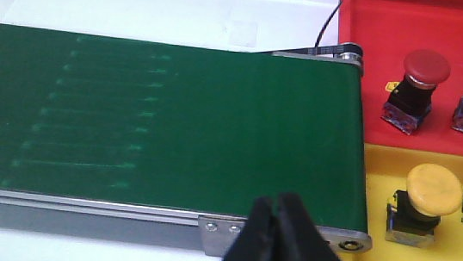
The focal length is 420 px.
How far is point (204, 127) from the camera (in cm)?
31.5
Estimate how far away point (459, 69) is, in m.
0.465
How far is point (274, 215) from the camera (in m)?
0.100
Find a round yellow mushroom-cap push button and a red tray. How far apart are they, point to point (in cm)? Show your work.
Round yellow mushroom-cap push button: at (435, 189), depth ~ 28.7 cm
Red tray: at (397, 11), depth ~ 51.7 cm
Offset across the image ~ 18.0 cm
Depth offset = 51.7 - 28.7 = 23.0 cm
Total distance = sqrt(offset across the image**2 + depth offset**2) = sqrt(18.0**2 + 23.0**2) = 29.2 cm
